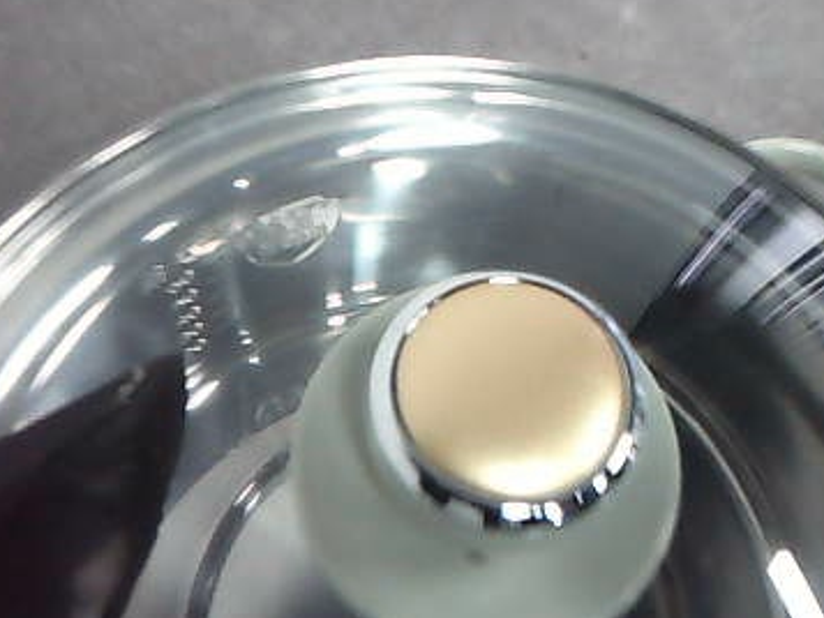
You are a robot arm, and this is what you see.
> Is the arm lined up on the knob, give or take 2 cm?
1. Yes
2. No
2. No
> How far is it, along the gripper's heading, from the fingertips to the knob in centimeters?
3 cm
